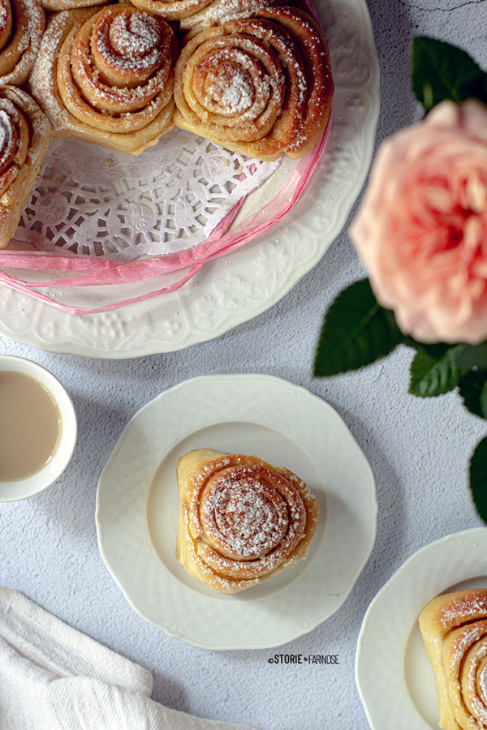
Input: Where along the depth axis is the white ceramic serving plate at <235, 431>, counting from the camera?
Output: 0.696 metres
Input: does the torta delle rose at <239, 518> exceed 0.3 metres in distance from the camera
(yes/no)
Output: yes
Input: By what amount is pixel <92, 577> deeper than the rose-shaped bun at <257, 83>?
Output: 0.108 metres
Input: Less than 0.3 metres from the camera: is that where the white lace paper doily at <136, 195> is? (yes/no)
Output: no
